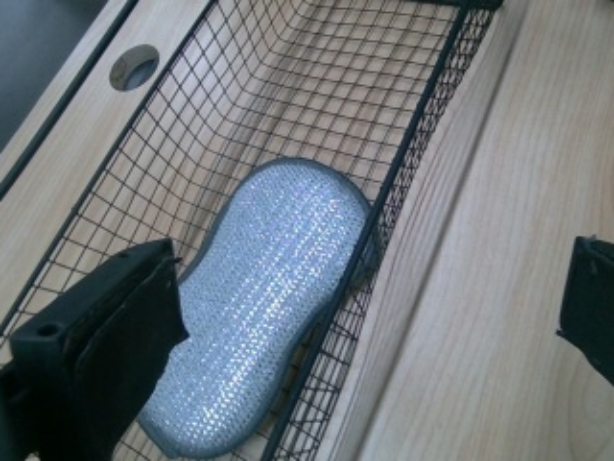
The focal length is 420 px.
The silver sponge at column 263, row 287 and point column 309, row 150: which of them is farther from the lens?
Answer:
Point column 309, row 150.
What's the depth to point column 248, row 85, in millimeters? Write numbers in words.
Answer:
Three hundred thirteen millimetres.
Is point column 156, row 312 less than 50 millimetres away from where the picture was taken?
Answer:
No.
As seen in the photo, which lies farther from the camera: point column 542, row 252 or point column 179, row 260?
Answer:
Point column 179, row 260.
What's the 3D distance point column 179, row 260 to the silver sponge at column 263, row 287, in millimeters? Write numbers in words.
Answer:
Seventy-five millimetres.
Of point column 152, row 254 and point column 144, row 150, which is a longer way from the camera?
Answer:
Point column 144, row 150.
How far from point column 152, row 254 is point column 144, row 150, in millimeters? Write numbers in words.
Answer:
Two hundred sixty-four millimetres.
